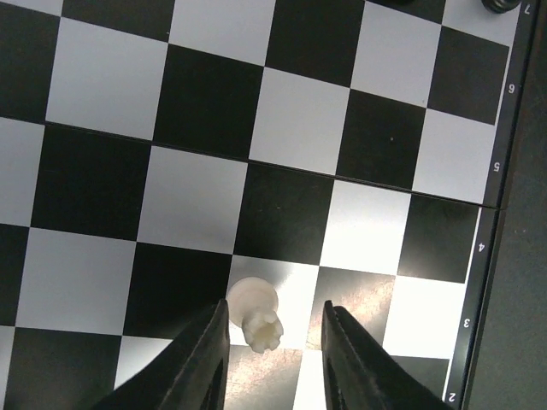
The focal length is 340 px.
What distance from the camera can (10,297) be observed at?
0.10 metres

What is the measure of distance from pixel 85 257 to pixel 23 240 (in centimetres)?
1.8

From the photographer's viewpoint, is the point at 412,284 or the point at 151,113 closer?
the point at 151,113

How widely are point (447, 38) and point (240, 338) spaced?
13.4 centimetres

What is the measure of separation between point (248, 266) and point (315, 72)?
2.80 inches

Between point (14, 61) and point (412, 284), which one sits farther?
point (412, 284)

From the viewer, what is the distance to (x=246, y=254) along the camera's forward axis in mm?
115

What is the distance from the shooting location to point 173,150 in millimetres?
108

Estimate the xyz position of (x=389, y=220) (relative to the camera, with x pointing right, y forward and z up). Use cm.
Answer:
(4.3, 12.5, -0.5)

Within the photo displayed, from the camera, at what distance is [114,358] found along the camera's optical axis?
4.30 inches

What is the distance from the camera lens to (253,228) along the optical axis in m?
0.12

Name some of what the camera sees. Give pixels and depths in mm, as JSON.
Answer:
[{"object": "board", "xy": [295, 128], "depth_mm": 116}]

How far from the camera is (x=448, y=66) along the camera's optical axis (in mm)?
126

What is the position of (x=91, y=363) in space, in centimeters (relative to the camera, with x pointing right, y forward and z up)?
(-6.0, 10.8, -5.1)

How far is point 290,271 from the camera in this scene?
0.12m

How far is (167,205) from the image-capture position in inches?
4.30

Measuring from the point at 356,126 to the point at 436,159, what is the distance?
3.5 centimetres
